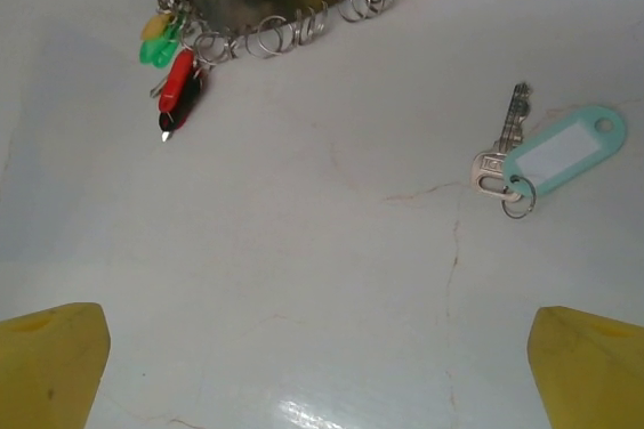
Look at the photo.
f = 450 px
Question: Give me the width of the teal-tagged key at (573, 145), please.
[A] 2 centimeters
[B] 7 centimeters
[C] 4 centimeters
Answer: [A] 2 centimeters

